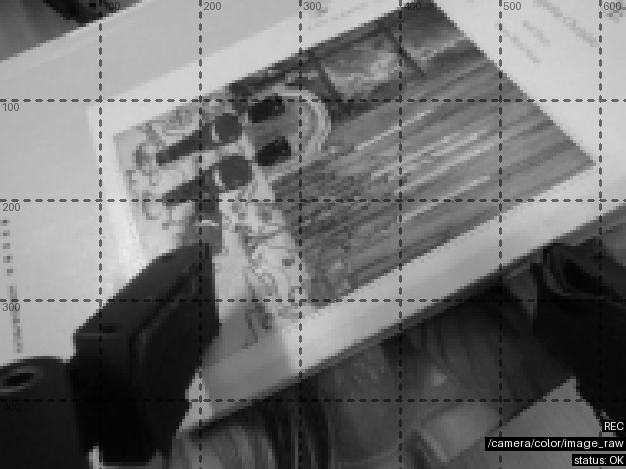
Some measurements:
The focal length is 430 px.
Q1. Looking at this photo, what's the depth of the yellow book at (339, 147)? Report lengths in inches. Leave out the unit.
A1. 4.6

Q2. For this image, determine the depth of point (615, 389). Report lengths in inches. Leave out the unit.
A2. 2.7

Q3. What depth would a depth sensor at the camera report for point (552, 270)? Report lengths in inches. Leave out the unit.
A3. 3.2

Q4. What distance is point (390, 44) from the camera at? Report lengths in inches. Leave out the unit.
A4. 5.5

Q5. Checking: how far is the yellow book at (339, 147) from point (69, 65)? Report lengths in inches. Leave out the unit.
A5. 4.6

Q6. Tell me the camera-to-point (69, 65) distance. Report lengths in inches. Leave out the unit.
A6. 6.5

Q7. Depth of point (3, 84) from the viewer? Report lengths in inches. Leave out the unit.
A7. 6.6

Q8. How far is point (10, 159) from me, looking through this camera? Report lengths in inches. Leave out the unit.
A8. 5.4

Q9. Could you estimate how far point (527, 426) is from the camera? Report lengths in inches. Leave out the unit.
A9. 5.4

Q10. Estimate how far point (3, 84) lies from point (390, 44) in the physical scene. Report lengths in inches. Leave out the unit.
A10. 5.7

